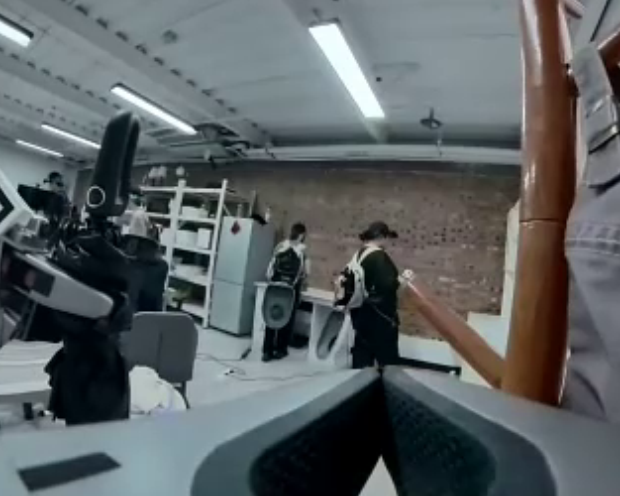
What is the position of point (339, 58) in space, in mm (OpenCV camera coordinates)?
(154, -1300, 1844)

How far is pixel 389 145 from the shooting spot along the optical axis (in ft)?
11.239

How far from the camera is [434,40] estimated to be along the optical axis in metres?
1.839

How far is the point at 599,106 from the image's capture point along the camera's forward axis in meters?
0.088

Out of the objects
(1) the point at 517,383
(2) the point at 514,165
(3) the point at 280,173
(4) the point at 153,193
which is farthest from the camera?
(4) the point at 153,193

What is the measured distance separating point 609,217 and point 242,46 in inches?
120.74

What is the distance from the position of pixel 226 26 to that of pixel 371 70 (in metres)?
1.323

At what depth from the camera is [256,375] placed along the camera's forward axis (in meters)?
2.941

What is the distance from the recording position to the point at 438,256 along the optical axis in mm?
3311

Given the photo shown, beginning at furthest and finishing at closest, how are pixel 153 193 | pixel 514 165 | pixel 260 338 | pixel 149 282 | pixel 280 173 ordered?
pixel 153 193 → pixel 280 173 → pixel 260 338 → pixel 514 165 → pixel 149 282

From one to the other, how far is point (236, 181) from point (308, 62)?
8.590 ft

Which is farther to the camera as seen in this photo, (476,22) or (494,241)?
(494,241)

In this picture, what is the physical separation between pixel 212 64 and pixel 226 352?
3095 mm

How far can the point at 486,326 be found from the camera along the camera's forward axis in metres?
2.449

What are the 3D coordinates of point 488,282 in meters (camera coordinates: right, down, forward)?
(2.008, 0.432, 3.016)

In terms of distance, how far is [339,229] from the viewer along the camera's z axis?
3.939 m

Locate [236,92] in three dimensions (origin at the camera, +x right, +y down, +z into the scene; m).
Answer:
(-0.924, -1.795, 3.336)

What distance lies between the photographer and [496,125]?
2.806 meters

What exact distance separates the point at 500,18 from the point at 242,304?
4077 mm

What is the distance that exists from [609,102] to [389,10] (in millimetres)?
2272

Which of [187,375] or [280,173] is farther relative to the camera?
[280,173]

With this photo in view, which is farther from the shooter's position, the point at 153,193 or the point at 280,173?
the point at 153,193

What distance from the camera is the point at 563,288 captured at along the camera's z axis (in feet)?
0.351
